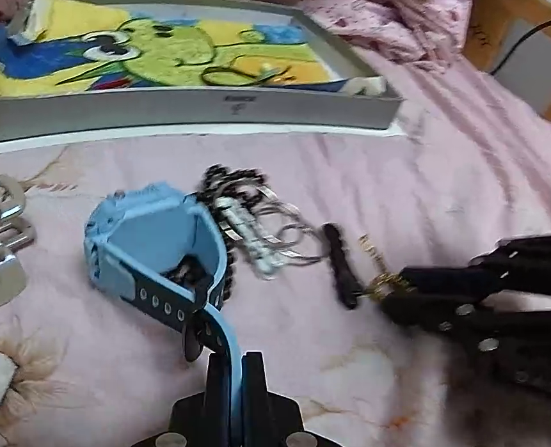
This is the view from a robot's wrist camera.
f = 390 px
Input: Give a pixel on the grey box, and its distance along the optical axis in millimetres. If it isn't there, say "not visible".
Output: x=190, y=112, 268 millimeters
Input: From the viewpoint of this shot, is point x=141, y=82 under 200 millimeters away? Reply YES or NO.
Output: NO.
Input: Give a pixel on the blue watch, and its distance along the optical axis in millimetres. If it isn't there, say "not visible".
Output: x=151, y=243, 155 millimeters
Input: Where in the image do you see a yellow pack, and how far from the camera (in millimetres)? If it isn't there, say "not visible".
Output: not visible
